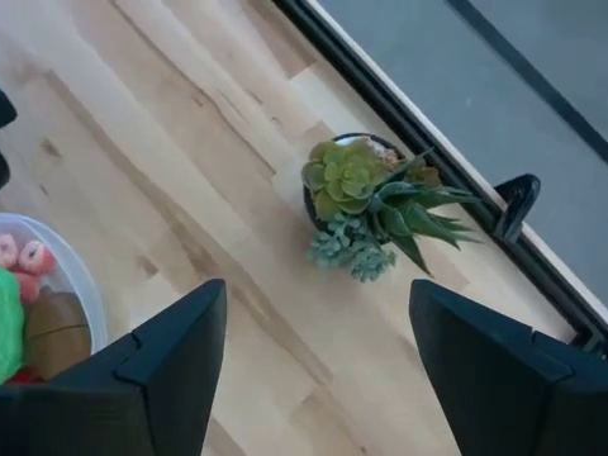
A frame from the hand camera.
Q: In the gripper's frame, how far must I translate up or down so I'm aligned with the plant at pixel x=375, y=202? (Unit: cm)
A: down: 4.2
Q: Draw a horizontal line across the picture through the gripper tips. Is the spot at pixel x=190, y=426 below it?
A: yes
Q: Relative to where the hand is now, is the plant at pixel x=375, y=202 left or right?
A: right
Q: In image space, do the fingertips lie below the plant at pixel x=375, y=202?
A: yes
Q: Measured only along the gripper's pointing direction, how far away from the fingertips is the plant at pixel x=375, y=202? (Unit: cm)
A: 21.5
